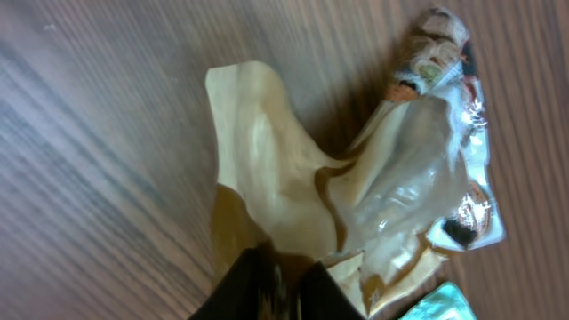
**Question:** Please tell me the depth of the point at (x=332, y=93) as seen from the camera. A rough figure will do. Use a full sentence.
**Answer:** The point at (x=332, y=93) has a depth from the camera of 163 millimetres.

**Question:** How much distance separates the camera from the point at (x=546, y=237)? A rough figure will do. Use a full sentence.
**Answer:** The depth at the point at (x=546, y=237) is 226 millimetres.

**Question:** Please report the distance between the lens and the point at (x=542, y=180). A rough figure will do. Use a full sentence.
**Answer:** The point at (x=542, y=180) lies at roughly 207 millimetres from the camera.

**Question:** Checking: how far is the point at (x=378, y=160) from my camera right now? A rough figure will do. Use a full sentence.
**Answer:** The image puts the point at (x=378, y=160) at a depth of 125 millimetres.

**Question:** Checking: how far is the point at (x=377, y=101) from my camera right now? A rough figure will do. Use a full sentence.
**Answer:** Measured from the camera, the point at (x=377, y=101) is 169 millimetres away.

